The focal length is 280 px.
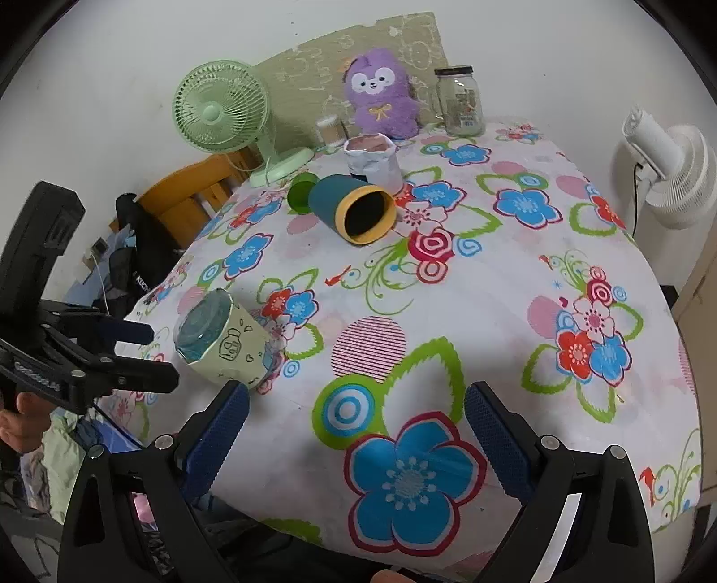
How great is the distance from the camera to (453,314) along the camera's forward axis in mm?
200

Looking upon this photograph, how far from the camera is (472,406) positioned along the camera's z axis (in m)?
0.102

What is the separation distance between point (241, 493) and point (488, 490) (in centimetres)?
16.7

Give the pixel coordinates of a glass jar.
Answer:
(462, 101)

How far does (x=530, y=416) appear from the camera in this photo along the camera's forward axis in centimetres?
13.4

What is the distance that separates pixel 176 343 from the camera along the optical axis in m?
0.177

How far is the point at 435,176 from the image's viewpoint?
34.1 cm

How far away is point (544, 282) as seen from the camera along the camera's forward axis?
7.34 inches

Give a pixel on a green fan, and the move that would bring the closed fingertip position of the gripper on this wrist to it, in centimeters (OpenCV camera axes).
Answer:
[222,112], offset (-25.5, -40.5, 25.3)

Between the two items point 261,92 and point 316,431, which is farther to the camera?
point 261,92

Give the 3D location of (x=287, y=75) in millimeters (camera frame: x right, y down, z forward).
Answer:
(-165, -553, 472)

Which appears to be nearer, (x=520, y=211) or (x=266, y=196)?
(x=520, y=211)

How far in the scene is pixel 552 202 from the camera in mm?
240

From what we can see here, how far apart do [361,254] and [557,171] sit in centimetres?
30.7

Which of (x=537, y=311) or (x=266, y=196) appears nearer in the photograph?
(x=537, y=311)

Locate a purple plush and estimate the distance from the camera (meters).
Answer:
[381,97], 0.422 meters

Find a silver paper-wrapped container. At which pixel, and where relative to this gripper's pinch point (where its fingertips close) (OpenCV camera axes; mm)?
(372, 164), offset (18, -204, 165)

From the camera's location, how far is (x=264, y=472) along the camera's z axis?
0.539 feet

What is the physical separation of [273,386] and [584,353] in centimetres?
23.8

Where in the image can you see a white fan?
(672,175)

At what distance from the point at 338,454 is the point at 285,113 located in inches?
28.62

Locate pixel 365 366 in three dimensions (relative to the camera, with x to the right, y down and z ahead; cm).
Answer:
(0.7, 4.3, 19.7)
